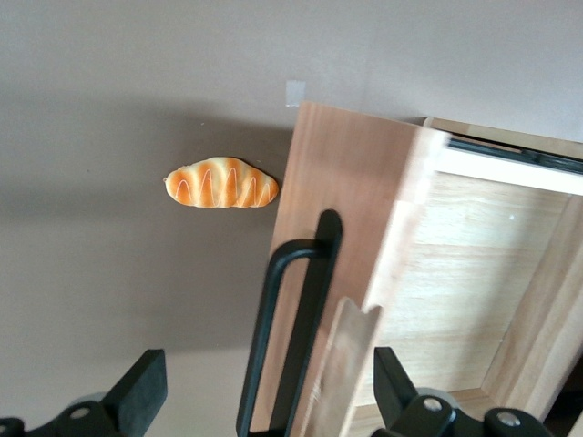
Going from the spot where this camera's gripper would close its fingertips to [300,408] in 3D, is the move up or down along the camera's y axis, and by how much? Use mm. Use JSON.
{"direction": "down", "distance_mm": 70}

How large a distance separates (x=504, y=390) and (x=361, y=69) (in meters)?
0.423

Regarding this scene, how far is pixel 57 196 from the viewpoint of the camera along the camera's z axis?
0.392 m

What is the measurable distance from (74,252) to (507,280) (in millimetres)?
492

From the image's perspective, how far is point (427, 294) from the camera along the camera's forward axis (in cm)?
33.8

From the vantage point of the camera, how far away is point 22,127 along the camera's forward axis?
0.358 metres

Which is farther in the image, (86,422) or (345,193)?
(345,193)

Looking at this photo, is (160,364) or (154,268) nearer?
(160,364)

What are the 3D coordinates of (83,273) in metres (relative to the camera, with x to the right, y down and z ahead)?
(-0.260, 0.061, 0.433)

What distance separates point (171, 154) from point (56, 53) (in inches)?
5.62

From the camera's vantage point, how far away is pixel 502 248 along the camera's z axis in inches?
13.75

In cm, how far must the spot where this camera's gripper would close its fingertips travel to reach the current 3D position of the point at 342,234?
7.0

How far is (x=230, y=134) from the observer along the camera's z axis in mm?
430

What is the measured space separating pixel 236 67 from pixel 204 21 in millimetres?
56

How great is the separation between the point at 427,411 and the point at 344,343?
101 mm

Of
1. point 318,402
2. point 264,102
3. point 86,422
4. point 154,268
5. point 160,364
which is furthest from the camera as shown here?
point 154,268

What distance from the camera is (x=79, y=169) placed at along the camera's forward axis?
0.390 m

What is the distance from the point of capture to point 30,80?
13.64 inches

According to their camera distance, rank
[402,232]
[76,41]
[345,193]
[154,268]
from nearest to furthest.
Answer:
[402,232] < [345,193] < [76,41] < [154,268]

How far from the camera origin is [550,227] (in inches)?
14.19

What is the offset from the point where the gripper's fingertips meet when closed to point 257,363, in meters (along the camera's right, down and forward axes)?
(-0.012, 0.038, 0.065)

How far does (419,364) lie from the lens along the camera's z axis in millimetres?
376

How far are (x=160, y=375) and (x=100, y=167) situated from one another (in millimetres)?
328

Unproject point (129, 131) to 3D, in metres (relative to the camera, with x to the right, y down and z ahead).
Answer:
(-0.184, -0.103, 0.393)

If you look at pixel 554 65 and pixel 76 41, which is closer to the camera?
pixel 76 41

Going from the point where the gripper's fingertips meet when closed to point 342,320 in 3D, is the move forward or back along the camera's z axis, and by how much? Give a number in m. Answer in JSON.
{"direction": "forward", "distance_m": 0.035}

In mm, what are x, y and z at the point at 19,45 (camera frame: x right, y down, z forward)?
(-260, -169, 334)
